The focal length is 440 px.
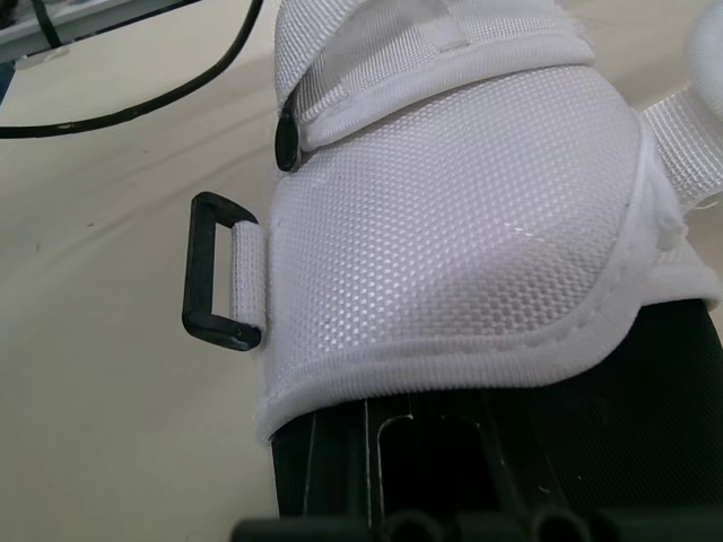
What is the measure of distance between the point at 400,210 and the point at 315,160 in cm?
2.7

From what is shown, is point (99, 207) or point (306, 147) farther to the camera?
point (99, 207)

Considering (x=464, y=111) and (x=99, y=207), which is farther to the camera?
(x=99, y=207)

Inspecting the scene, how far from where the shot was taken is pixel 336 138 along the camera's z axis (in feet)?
0.285

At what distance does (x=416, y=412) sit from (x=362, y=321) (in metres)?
0.015

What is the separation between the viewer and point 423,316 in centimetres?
6.2

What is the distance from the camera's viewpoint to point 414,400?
6.4 cm

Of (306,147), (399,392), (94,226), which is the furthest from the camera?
(94,226)

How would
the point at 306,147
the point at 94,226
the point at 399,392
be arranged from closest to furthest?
the point at 399,392 → the point at 306,147 → the point at 94,226

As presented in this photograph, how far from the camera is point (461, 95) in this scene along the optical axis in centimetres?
8.0

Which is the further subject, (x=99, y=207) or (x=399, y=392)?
(x=99, y=207)

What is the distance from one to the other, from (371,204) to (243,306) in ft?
0.109

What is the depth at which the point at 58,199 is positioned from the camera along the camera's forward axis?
21.3 centimetres

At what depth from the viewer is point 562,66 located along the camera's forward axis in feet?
0.266

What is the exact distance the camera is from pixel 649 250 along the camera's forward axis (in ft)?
0.230

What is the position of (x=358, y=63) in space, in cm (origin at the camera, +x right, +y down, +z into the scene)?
(-0.1, -4.1, 8.5)

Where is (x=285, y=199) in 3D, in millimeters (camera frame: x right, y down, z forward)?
(-17, -16, 95)

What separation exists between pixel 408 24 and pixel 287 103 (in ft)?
0.096

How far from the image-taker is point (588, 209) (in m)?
0.066

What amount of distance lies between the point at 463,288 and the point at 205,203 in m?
0.061

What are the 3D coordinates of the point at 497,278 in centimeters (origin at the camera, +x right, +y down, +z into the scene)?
(1.9, 0.1, 6.3)

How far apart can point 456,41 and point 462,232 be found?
4.1 centimetres

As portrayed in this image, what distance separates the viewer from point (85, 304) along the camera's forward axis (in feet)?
0.534
